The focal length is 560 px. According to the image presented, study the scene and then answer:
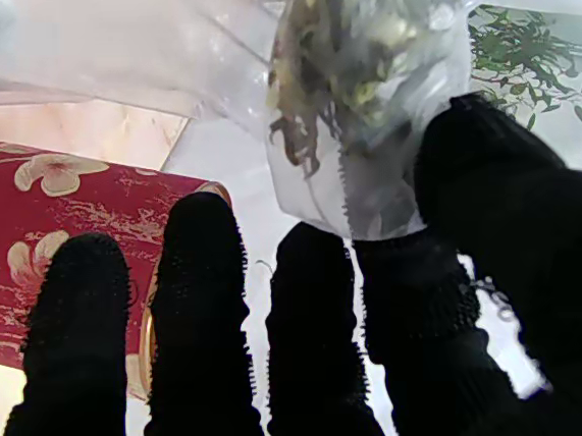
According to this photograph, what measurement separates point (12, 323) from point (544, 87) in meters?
0.69

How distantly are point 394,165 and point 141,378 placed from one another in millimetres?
160

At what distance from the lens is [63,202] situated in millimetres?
237

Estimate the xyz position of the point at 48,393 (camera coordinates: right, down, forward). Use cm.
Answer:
(-4.4, 3.2, 10.5)

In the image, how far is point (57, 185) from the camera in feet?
0.80

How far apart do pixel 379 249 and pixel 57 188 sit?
178mm

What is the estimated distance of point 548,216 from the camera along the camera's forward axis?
6.9cm

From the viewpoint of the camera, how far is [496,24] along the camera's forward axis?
0.82 meters

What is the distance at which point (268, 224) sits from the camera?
1.922ft

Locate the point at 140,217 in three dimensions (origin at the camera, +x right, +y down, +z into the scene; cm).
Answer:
(-6.2, -0.1, 23.3)

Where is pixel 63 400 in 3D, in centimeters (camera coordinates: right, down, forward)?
(-4.1, 3.3, 10.4)

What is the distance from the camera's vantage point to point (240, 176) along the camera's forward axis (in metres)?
0.64

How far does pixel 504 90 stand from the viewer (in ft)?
2.35

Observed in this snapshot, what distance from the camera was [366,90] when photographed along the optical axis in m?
0.10

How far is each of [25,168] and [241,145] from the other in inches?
17.44

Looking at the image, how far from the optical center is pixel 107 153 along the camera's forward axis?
1.738 feet

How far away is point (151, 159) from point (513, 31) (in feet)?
1.82
